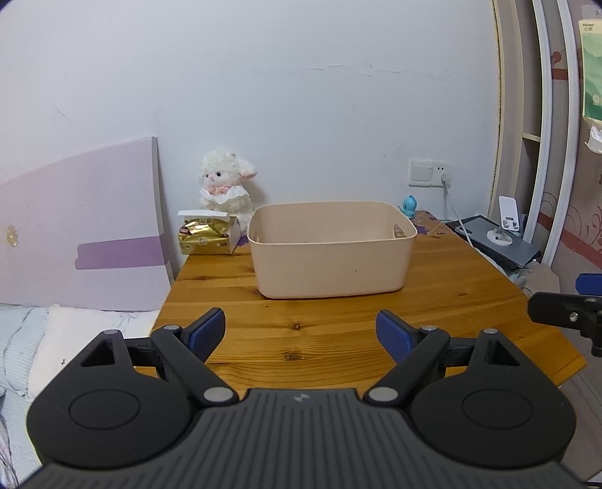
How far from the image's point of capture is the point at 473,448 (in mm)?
36

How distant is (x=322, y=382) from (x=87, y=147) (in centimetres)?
95.6

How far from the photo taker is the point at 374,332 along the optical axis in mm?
410

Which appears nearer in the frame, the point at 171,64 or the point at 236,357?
the point at 236,357

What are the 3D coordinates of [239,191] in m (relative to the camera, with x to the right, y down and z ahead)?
(-0.160, -0.140, 0.706)

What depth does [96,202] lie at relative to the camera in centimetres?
69.7

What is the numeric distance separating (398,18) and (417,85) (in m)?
0.233

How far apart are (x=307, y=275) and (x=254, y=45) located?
0.650m

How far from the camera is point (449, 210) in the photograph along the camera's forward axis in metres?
0.916

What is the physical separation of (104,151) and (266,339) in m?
0.743

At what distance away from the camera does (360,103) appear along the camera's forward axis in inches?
29.06

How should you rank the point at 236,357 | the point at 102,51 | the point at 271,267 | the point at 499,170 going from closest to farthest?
the point at 236,357 → the point at 271,267 → the point at 102,51 → the point at 499,170

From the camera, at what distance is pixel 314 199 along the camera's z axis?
857mm

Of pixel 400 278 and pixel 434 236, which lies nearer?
pixel 400 278

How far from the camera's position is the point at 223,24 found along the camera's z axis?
0.593 meters

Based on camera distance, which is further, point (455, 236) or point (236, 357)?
point (455, 236)

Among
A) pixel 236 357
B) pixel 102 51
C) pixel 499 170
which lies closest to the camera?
pixel 236 357

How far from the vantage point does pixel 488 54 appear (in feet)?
2.170

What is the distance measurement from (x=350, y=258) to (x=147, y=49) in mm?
822

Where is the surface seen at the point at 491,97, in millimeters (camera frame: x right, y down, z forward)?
(683, -533, 737)

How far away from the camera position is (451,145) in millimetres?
813

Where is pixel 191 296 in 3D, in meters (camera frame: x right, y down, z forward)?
(-0.211, 0.098, 0.504)

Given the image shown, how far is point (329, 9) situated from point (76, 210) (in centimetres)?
99.4
